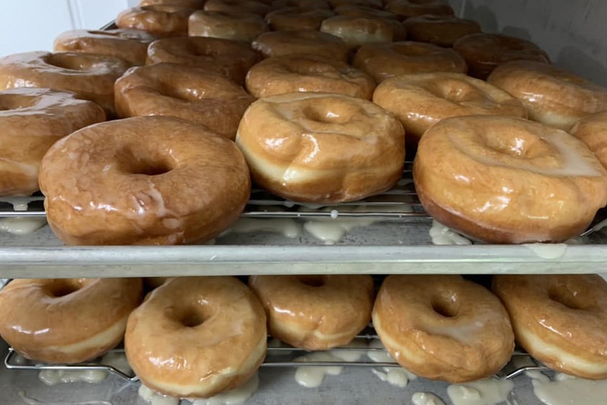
(1) is the camera less than 57 centimetres away from pixel (204, 85)
Return JSON.
Solution: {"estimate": true}
(2) is the camera less than 20 centimetres away from pixel (420, 99)
Return JSON.
Solution: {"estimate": false}
(3) is the camera less than 20 centimetres away from the donut near (143, 183)
Return JSON.
Solution: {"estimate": false}
(4) is the camera less than 20 centimetres away from pixel (533, 339)
Return JSON.
Solution: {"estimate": false}
